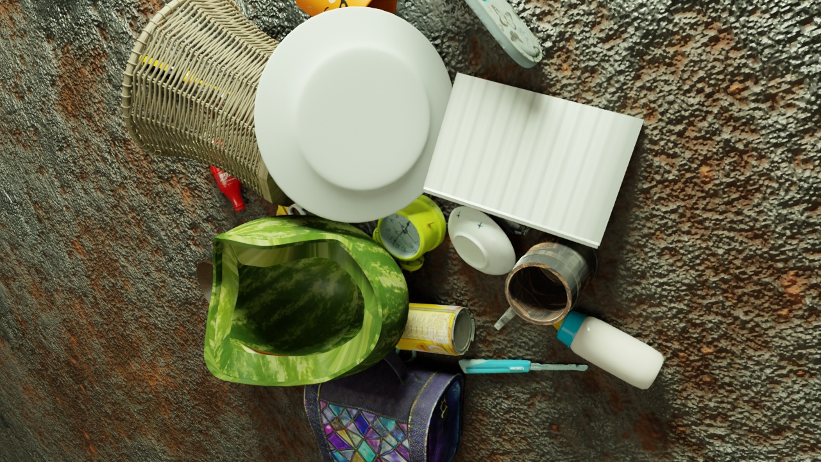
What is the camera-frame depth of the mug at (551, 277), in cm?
68.0
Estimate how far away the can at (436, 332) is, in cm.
81.6
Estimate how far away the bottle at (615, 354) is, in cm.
70.2
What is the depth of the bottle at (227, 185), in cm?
94.2
